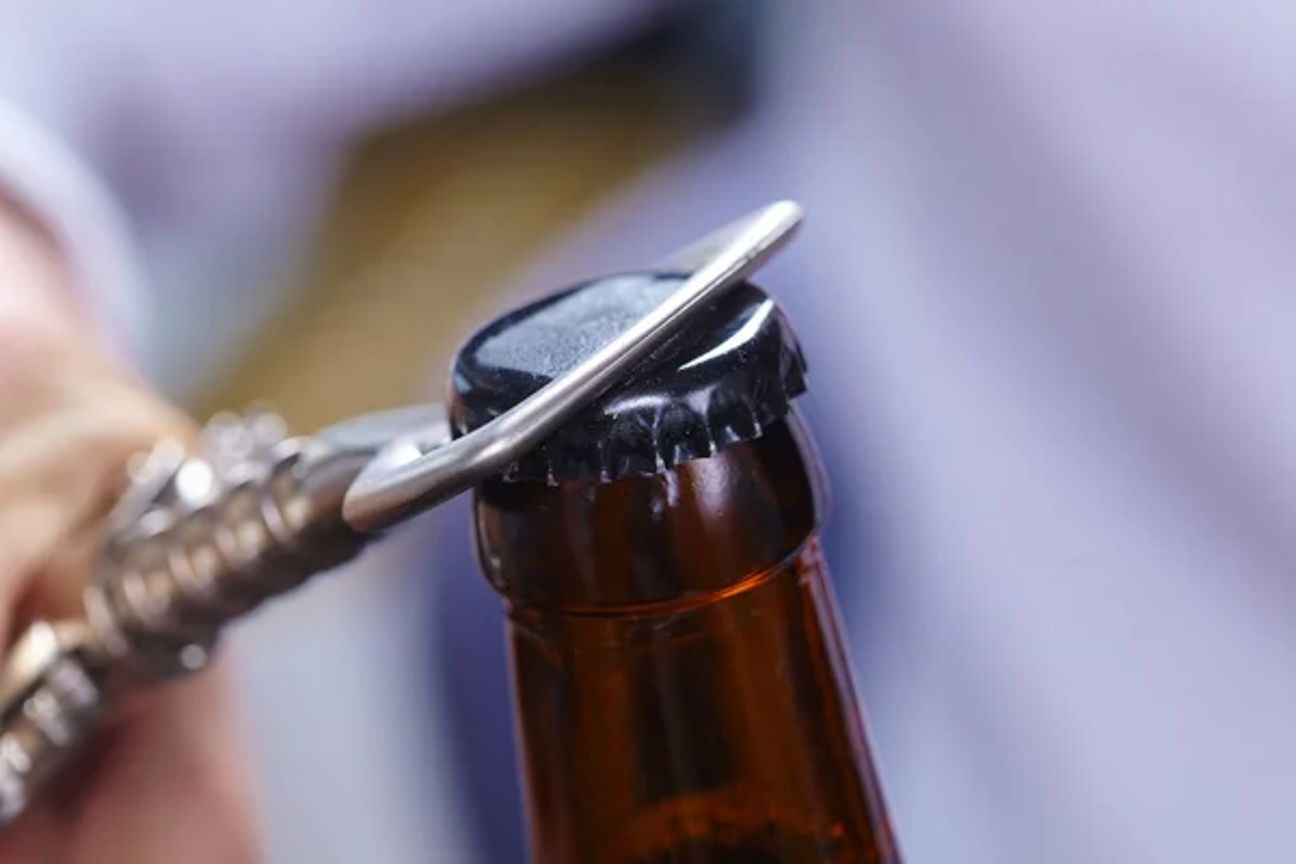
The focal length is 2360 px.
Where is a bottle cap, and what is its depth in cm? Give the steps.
Position in the image: (653, 398)
Edge pixels: (454, 389), (804, 368)
Span in the image = √((804 - 454)² + (389 - 368)²) = 351 px
Physical span ≈ 3.1 cm
Distance = focal length · physical span / span in the image = 2360 · 3.1 / 351 = 20.8 cm
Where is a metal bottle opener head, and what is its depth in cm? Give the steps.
Position in the image: (567, 396)
Edge pixels: (355, 525), (800, 214)
Span in the image = √((800 - 355)² + (525 - 214)²) = 543 px
Physical span ≈ 4.7 cm
Distance = focal length · physical span / span in the image = 2360 · 4.7 / 543 = 20.4 cm
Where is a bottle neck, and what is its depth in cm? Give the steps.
Position in the image: (651, 530)
Edge pixels: (482, 564), (815, 495)
Span in the image = √((815 - 482)² + (564 - 495)²) = 340 px
Physical span ≈ 3.1 cm
Distance = focal length · physical span / span in the image = 2360 · 3.1 / 340 = 21.5 cm
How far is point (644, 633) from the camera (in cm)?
21.7
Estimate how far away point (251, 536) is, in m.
0.24
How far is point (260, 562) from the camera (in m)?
0.24
